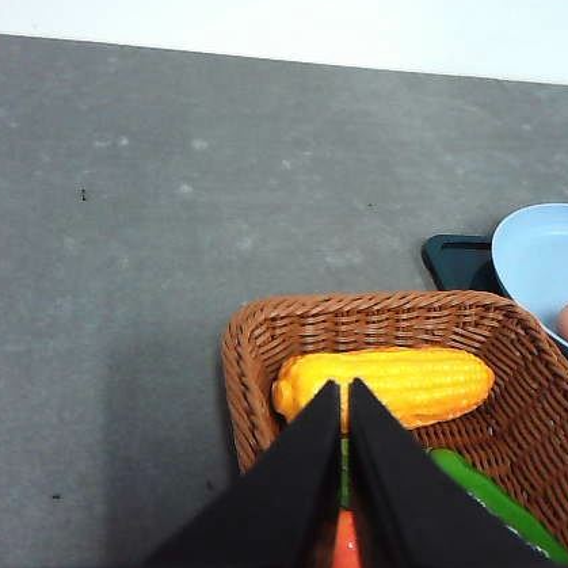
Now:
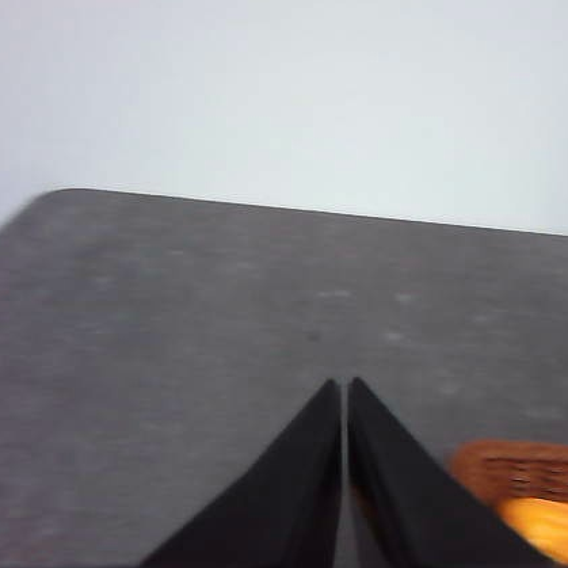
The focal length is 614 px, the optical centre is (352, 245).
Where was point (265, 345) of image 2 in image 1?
[20, 208]
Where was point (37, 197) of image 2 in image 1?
out of view
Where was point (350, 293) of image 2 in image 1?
[133, 141]
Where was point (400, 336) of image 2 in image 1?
[193, 188]
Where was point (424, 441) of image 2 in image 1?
[215, 301]
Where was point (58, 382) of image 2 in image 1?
out of view
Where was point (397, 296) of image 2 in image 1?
[191, 142]
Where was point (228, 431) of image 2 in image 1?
out of view
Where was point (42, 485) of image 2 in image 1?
out of view
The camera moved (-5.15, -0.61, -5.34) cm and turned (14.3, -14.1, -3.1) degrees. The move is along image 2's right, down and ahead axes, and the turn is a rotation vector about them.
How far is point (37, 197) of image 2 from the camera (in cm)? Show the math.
Same point in image 1: out of view, so can't triangulate
Estimated depth: about 78.2 cm
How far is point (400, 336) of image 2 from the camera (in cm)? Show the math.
Same point in image 1: (193, 188)
Lens distortion: small
With the camera's turn undone = (193, 188) rotated by (-14.3, 14.1, 3.1) degrees = (347, 338)
Parallax in x = 347 - 400 = -53 px
Pixels from centre = 347 - 352 = -5 px
Depth = (focal length * move right - pixels from centre * move ahead) / parallax = (614 * (-5.15) - (-5) * (-5.34)) / (-53) = (-3162.1 - 26.7) / (-53) = -3188.8 / (-53) = 60.2 cm
